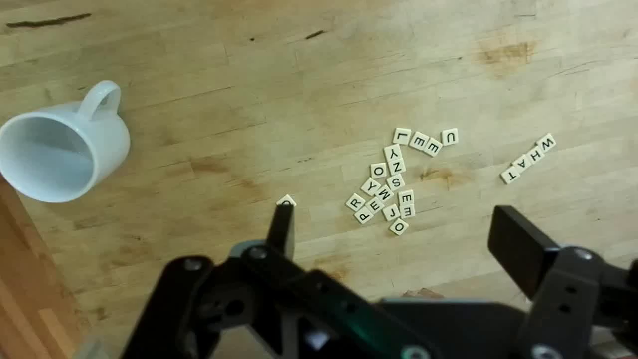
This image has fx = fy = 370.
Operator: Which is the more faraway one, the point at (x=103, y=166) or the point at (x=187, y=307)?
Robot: The point at (x=103, y=166).
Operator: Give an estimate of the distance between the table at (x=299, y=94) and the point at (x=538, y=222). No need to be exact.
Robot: 37 cm.
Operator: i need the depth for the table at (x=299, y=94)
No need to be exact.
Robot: 42 cm.
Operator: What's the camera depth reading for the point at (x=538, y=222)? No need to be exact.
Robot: 50 cm.
